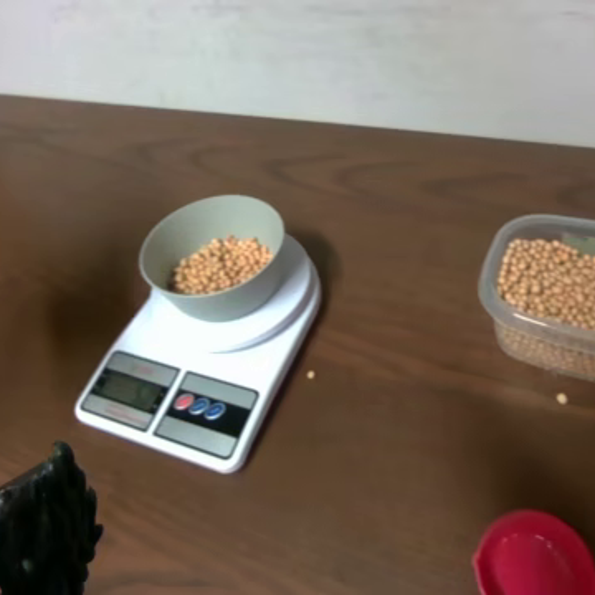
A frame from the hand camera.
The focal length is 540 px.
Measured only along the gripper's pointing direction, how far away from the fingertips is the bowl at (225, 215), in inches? ~15.3 in
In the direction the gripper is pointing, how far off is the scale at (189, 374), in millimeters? ~290 mm
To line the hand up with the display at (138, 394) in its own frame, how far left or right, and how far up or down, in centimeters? Left by 16.3 cm and down by 17.8 cm
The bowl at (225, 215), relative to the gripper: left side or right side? Left
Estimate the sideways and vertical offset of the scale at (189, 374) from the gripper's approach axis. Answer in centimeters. Left by 12.2 cm and down by 16.4 cm
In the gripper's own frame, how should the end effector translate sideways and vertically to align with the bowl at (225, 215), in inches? Left by 4.1 in and down by 2.5 in
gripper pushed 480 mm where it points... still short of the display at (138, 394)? No
